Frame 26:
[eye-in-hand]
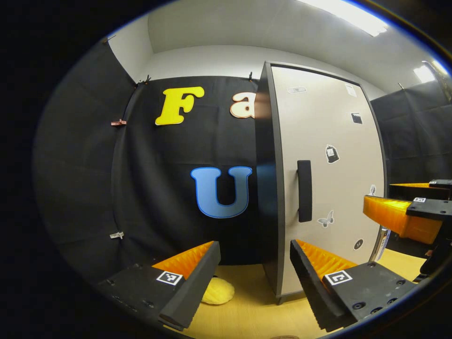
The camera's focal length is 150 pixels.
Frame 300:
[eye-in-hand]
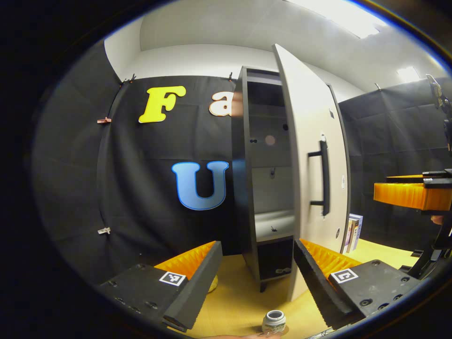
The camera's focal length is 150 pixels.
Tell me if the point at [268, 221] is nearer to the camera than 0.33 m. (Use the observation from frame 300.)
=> no
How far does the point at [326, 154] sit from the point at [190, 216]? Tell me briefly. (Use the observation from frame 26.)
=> Around 0.709 m, point to point.
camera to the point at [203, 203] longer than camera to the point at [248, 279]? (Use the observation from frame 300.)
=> yes
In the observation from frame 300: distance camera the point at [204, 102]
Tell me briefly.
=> Maybe 0.890 m.
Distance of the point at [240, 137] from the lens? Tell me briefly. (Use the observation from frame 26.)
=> It's 0.821 m away.
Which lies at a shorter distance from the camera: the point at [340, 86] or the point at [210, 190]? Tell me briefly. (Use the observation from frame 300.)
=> That would be the point at [210, 190].
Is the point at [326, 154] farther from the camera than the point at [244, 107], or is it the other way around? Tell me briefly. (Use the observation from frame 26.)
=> The point at [244, 107] is the farther one.
